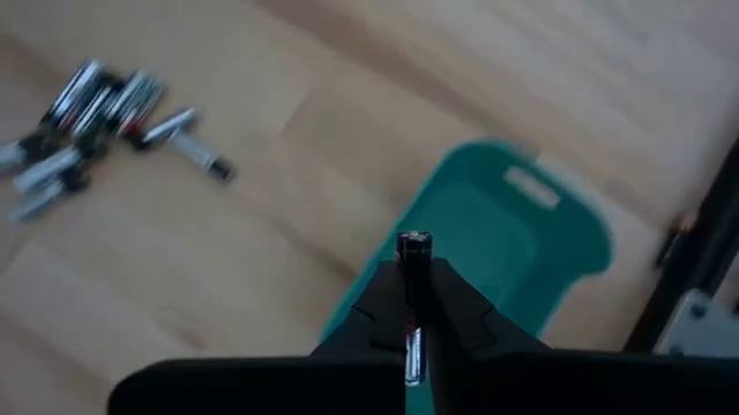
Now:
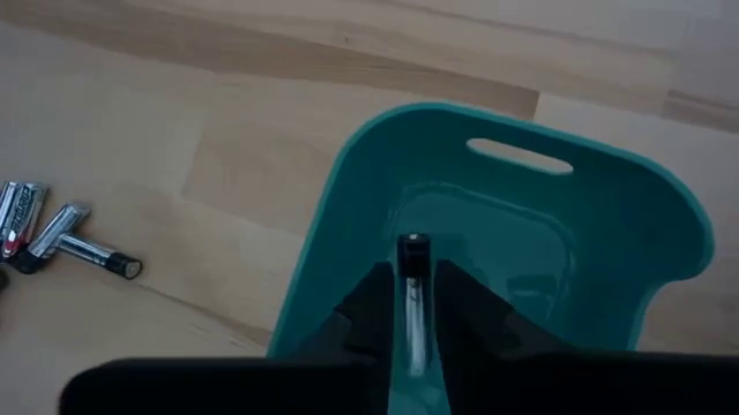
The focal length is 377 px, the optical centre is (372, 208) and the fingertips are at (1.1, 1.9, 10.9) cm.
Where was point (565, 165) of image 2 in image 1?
[551, 201]
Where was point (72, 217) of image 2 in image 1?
[188, 118]
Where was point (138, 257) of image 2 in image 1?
[232, 166]
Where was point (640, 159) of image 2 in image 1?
[596, 213]
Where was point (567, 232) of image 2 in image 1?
[534, 236]
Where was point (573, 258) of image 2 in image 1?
[532, 253]
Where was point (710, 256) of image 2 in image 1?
[610, 266]
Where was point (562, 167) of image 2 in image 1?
[548, 202]
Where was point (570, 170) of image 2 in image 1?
[554, 206]
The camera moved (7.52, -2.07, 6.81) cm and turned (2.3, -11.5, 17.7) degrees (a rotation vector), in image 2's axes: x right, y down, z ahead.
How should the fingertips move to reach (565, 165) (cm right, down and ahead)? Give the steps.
Match in image 1: (551, 201)
Lens distortion: small
With the camera's turn undone = (551, 201) rotated by (-2.3, 11.5, -17.7) degrees = (643, 143)
Shift in x = 643 - 565 = 78 px
Pixels from centre = 643 - 372 = 271 px
Depth = (focal length · move right - pixels from centre · move ahead) / shift = (377 · 7.52 - 271 · 6.81) / 78 = (2835.04 - 1845.51) / 78 = 989.53 / 78 = 12.7 cm
Right of the camera = (x - centre x) · depth / focal length = (565 - 372) · 12.7 / 377 = 6.5 cm
Down from the camera = (y - centre y) · depth / focal length = (165 - 208) · 12.7 / 377 = -1.4 cm
Offset = (right, down, depth) - fingertips = (6.5, -1.4, 12.7) - (1.1, 1.9, 10.9) = (5.4, -3.3, 1.8) cm
Between the fingers? no
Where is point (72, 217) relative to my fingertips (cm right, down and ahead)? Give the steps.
Match in image 1: (188, 118)
Lens distortion: small
With the camera's turn undone = (188, 118) rotated by (-2.3, 11.5, -17.7) degrees = (260, 184)
Shift in x = 260 - 72 = 188 px
Pixels from centre = 260 - 372 = -112 px
Depth = (focal length · move right - pixels from centre · move ahead) / shift = (377 · 7.52 - (-112) · 6.81) / 188 = (2835.04 - (-762.72)) / 188 = 3597.76 / 188 = 19.1 cm
Right of the camera ≈ -15.4 cm
Down from the camera ≈ 0.4 cm
Offset = (right, down, depth) - fingertips = (-15.4, 0.4, 19.1) - (1.1, 1.9, 10.9) = (-16.5, -1.5, 8.2) cm
Between the fingers? no
